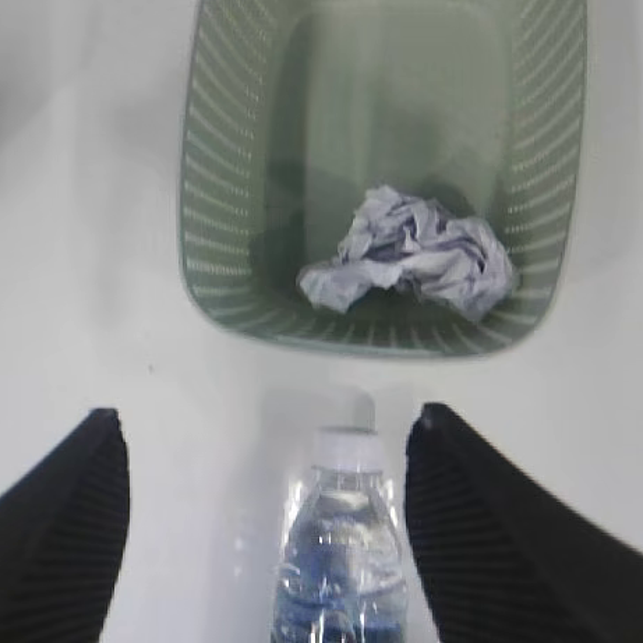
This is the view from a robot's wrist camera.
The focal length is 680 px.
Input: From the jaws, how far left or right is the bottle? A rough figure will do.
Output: right 4 centimeters
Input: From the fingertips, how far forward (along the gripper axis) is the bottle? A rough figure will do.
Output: 12 centimeters
